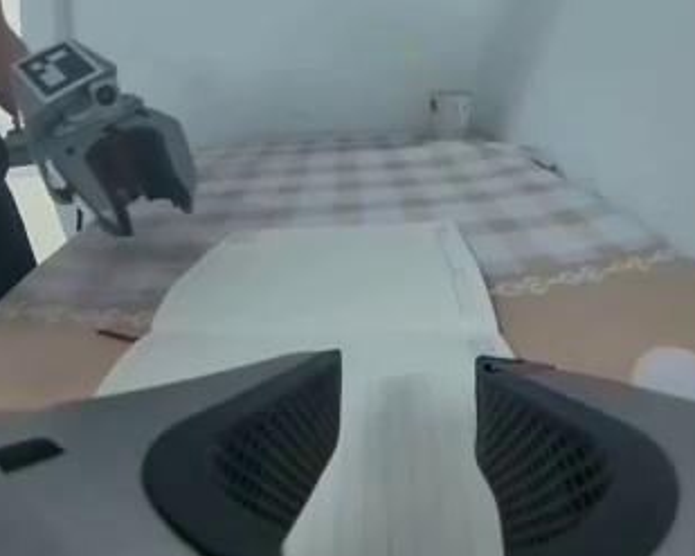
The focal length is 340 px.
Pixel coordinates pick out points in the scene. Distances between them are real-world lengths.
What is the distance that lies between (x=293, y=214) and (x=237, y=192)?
0.385ft

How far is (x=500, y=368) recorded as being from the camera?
0.104 meters

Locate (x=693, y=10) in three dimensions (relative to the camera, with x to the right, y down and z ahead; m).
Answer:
(0.292, -0.211, 0.133)

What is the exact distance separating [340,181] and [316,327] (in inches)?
10.53

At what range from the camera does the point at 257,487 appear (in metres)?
0.079

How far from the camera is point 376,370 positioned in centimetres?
19.3

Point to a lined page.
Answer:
(385, 523)

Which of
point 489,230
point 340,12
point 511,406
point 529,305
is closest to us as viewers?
point 511,406

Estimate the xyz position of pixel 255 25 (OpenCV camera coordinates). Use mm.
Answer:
(-210, -495, 566)

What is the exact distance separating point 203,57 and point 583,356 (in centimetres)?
79.7

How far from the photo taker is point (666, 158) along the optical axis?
22.2 centimetres

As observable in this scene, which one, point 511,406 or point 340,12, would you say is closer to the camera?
point 511,406

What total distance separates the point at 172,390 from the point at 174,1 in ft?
2.652

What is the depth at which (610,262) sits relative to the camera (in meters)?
0.231

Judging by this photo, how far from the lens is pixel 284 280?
0.271 metres

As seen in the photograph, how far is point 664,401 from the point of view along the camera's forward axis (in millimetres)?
61

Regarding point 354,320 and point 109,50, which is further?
point 109,50

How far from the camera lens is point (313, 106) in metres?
0.657
